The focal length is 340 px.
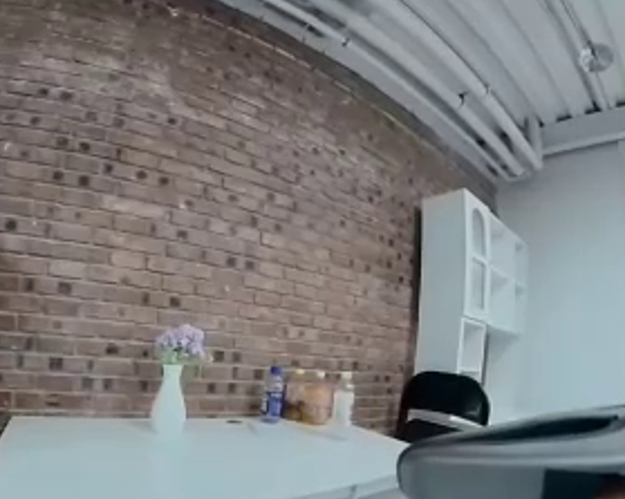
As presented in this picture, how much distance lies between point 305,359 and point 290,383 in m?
0.13

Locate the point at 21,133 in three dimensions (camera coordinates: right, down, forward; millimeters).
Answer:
(-862, -431, 831)

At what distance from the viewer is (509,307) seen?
2.03 meters

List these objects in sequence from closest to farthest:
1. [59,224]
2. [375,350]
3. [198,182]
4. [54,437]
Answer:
[54,437]
[59,224]
[198,182]
[375,350]

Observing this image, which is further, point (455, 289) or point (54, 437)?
point (455, 289)

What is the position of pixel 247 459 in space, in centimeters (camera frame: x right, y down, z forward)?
(-14.0, 50.6, 70.2)

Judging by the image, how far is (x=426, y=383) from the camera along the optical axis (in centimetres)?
162.6

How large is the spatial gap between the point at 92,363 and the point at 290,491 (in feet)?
2.31

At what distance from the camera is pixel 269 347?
4.092 feet

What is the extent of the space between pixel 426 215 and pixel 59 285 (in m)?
1.78

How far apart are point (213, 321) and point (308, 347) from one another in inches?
17.19

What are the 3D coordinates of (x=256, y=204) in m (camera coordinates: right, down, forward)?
(-0.210, -0.177, 1.328)

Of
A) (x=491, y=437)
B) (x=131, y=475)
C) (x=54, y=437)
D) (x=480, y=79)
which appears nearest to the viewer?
(x=491, y=437)

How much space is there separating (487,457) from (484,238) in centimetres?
196.3

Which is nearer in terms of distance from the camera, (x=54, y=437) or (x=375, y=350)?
(x=54, y=437)

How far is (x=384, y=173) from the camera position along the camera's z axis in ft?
6.17

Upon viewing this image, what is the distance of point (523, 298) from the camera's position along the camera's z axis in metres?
2.22

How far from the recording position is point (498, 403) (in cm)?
214.1

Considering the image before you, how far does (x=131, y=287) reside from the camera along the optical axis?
37.87 inches

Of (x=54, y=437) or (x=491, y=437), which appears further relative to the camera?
(x=54, y=437)

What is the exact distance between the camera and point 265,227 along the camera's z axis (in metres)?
1.33

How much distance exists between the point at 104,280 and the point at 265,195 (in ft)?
2.29

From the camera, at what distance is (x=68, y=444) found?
0.56 m
